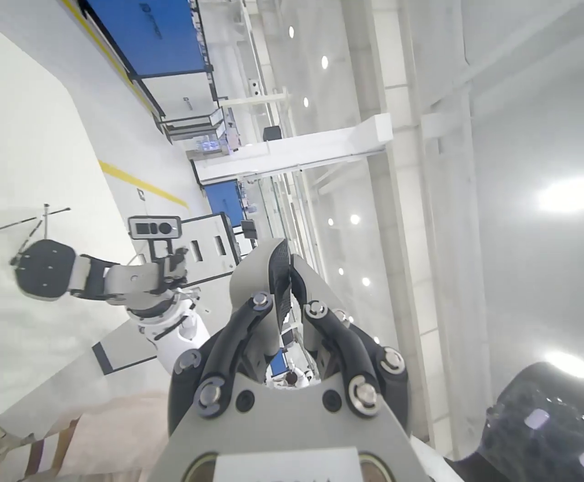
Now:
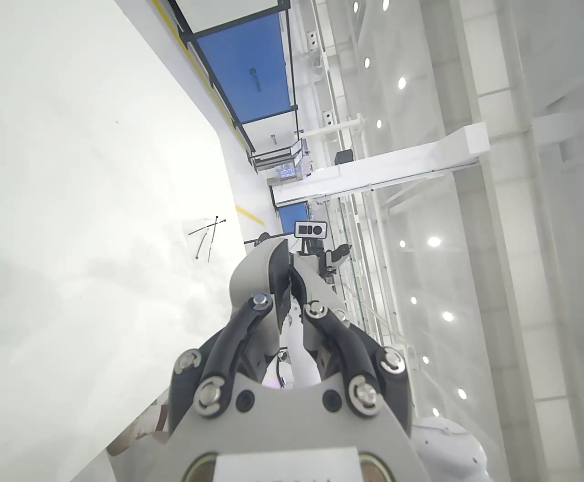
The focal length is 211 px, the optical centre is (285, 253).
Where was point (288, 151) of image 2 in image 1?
[208, 120]
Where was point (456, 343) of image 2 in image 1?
[370, 304]
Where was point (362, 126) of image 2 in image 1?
[287, 101]
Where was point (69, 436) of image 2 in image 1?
out of view
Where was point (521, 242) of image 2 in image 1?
[416, 218]
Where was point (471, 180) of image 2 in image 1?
[380, 164]
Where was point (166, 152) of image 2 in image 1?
out of view
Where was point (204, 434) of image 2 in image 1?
on the gripper
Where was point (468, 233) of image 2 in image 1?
[378, 211]
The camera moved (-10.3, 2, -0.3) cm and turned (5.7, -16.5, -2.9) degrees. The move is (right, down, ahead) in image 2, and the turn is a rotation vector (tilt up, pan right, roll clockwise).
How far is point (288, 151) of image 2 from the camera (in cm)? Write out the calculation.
Same point in image 1: (208, 120)
Lens distortion: small
With the camera's turn undone = (208, 120) rotated by (-5.7, 16.5, 2.9) degrees = (280, 152)
Disparity in x = 280 − 288 = -8 px, too small to triangulate
Depth ≈ 339.3 cm
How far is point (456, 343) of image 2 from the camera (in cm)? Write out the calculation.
Same point in image 1: (370, 304)
Lens distortion: small
With the camera's turn undone = (370, 304) rotated by (-5.7, 16.5, 2.9) degrees = (453, 346)
Disparity in x = 453 − 456 = -3 px, too small to triangulate
Depth ≈ 297.6 cm
